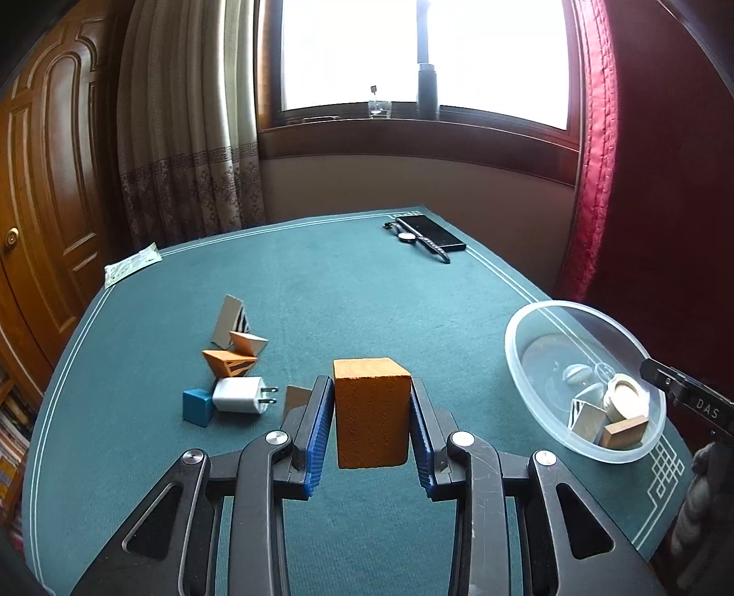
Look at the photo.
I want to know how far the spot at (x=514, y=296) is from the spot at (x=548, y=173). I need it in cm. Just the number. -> 52
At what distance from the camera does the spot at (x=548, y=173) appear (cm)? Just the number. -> 60
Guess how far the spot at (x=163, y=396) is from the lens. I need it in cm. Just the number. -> 23
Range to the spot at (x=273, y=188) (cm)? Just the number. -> 89
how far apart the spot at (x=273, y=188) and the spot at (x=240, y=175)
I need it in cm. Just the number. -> 13
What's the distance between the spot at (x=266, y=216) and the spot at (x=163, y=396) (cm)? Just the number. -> 87
